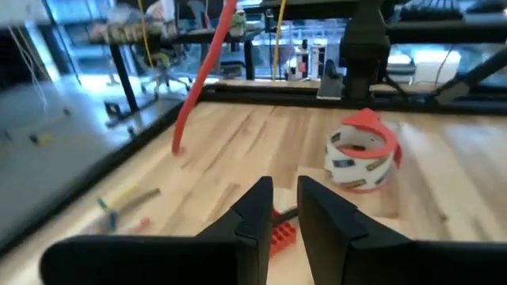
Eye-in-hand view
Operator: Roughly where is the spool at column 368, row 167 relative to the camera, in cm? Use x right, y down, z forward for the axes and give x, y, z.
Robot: (13.2, 2.6, 29.9)
